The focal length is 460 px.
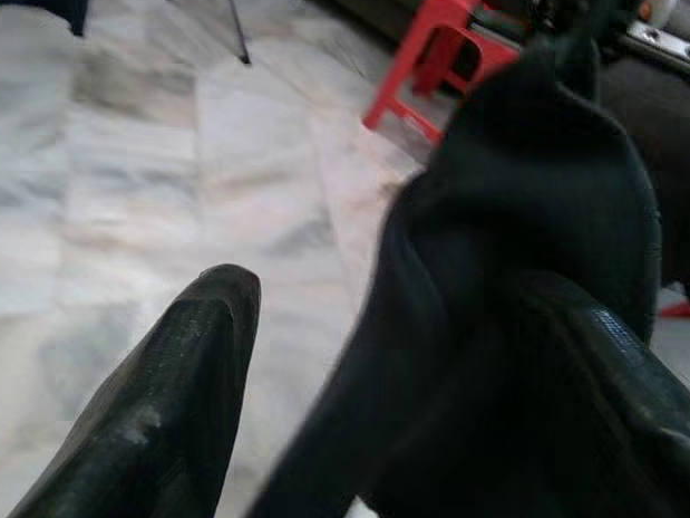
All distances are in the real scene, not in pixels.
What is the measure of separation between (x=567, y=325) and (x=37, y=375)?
939mm

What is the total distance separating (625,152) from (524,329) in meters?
0.045

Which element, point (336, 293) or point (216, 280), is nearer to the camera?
point (216, 280)

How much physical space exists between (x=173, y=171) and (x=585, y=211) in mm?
1071

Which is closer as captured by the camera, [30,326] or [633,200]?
[633,200]

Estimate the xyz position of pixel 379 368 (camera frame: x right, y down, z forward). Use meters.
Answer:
(0.008, 0.027, 0.109)

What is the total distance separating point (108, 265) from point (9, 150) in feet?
1.170

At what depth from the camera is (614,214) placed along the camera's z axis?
9.1 centimetres

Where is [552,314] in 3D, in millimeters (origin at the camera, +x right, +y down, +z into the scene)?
(35, 9, 76)

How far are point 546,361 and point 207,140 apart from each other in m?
1.159

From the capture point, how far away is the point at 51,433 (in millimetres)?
746

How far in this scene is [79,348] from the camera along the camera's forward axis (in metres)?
0.821

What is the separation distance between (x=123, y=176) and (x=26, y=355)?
416mm

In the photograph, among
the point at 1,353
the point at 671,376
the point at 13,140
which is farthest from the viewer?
the point at 13,140

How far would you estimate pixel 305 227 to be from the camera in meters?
1.060

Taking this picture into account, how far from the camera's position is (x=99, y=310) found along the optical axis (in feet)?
2.807

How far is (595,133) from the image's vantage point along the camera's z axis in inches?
3.84

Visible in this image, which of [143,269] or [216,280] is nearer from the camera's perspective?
[216,280]

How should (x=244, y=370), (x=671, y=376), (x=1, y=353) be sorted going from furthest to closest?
(x=1, y=353) > (x=244, y=370) > (x=671, y=376)

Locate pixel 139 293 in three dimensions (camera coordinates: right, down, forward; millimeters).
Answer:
(-403, 67, 887)

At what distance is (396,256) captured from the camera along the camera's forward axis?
0.114m

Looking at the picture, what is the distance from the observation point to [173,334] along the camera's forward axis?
6.7 centimetres

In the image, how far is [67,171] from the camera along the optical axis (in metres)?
0.977
